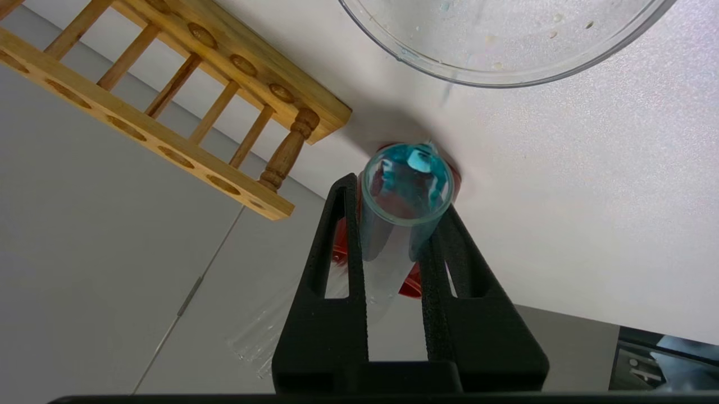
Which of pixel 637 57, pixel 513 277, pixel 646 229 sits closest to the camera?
pixel 637 57

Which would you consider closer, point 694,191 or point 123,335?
point 694,191

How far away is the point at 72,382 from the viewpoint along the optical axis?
334 millimetres

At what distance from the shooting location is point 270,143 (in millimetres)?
378

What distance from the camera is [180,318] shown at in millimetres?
382

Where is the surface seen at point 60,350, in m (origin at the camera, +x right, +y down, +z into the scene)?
(-0.273, 0.140, 0.331)

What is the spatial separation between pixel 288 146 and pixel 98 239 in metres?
0.249

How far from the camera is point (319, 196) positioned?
0.470 metres

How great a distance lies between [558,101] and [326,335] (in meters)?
0.153

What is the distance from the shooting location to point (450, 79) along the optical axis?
0.404 ft

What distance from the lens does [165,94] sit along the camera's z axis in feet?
0.758

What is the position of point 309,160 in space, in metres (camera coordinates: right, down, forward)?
(-0.048, -0.040, 0.373)

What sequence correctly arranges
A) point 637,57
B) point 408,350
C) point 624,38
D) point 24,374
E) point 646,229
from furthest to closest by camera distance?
point 408,350, point 24,374, point 646,229, point 637,57, point 624,38

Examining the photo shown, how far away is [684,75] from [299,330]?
15.8 cm

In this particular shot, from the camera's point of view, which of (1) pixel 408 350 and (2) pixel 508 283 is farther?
(1) pixel 408 350

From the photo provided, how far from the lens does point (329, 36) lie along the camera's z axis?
0.639 feet

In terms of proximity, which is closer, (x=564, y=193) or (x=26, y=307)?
(x=564, y=193)

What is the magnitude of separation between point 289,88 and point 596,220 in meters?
0.219

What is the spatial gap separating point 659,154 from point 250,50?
0.221 meters

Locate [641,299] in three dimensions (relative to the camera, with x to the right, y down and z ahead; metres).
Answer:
(0.251, 0.089, 0.316)

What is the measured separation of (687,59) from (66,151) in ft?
1.478

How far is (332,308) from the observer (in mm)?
80

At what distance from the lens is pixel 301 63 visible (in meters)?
0.226
